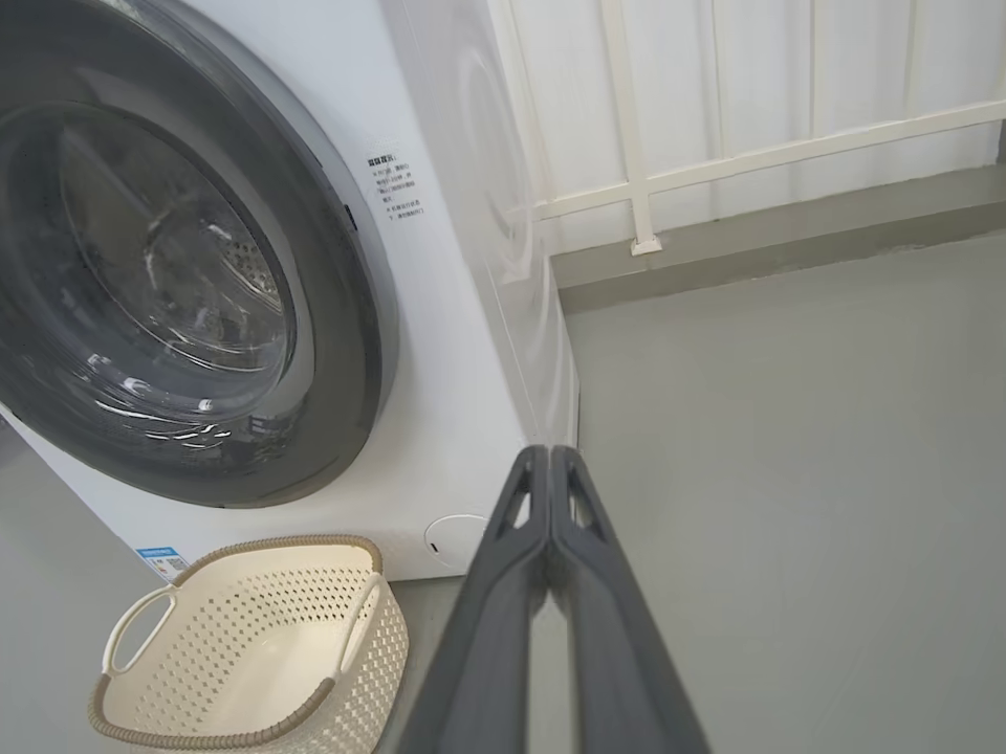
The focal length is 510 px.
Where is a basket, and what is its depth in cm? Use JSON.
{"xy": [265, 666], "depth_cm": 60.3}
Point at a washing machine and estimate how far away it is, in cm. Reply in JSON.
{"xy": [200, 242], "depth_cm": 43.7}
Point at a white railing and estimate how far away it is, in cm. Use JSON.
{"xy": [829, 142], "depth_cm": 104.4}
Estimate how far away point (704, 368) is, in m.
0.884
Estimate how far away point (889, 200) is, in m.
1.090
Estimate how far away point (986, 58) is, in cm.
96.2
